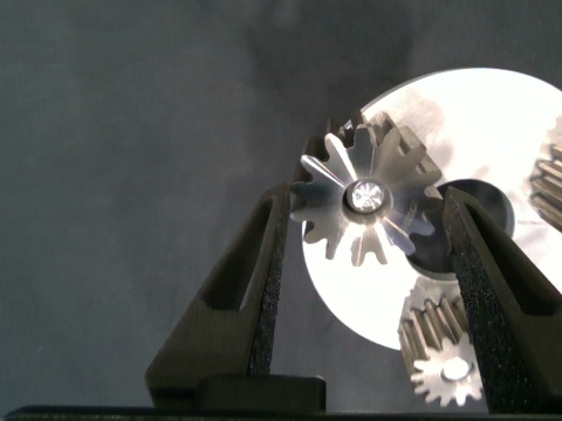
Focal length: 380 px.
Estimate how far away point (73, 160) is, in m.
0.151
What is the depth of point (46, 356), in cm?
18.8
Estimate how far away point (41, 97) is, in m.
0.141
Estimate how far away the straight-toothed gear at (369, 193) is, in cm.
11.9
